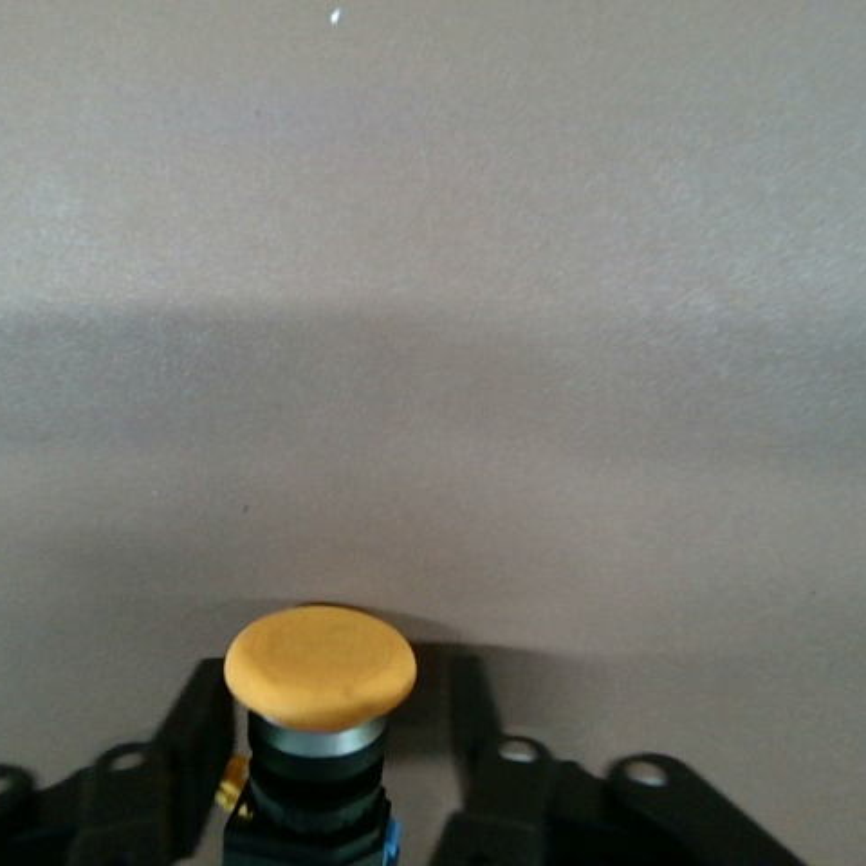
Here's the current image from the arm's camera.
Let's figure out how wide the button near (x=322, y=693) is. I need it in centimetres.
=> 3.8 centimetres
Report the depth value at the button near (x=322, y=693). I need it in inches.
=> 5.2 inches
